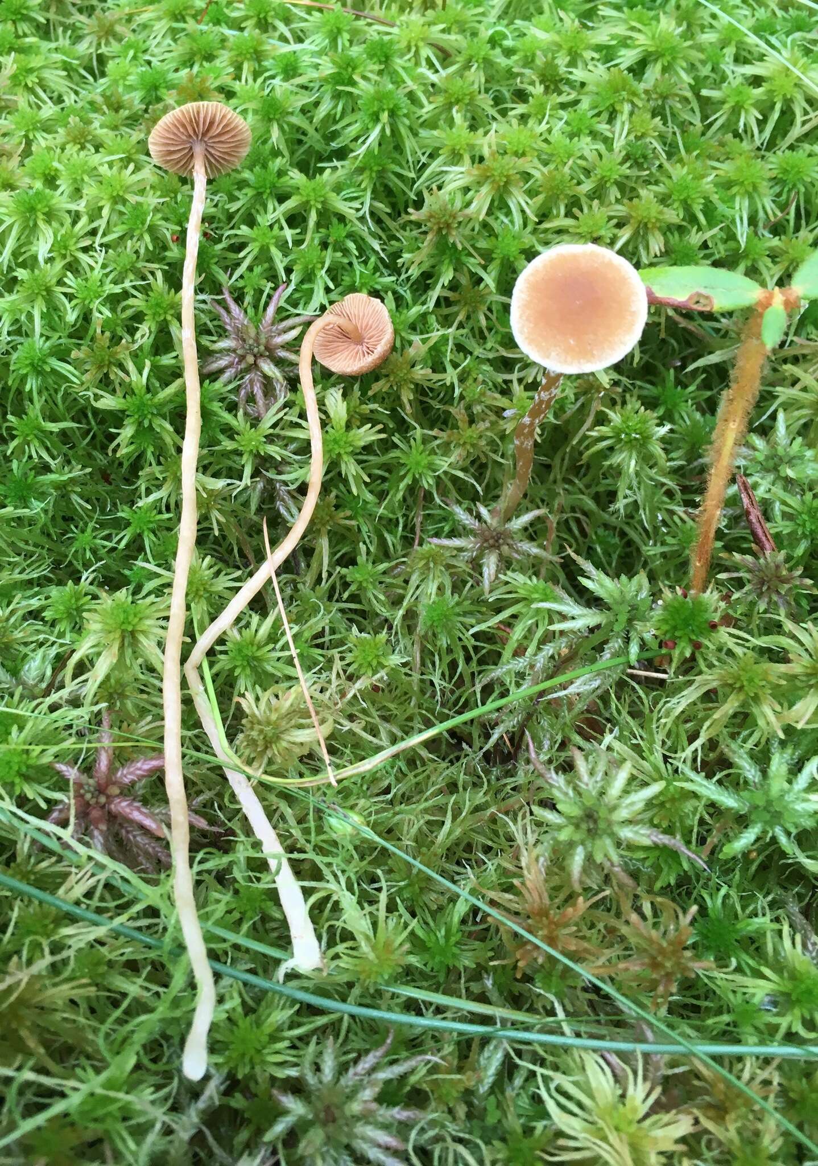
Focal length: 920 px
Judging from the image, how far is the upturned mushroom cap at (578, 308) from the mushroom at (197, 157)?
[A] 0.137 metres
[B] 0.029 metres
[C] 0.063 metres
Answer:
C
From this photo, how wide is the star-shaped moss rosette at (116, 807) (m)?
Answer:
0.019 metres
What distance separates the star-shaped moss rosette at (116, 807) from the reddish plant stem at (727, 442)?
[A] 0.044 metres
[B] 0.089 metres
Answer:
B
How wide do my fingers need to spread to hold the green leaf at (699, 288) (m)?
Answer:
0.005 metres
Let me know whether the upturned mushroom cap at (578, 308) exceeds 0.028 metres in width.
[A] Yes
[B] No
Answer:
B
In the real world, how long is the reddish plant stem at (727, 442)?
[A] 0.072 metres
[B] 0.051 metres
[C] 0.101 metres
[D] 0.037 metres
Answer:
D
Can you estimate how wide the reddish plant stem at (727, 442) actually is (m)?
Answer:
0.003 metres
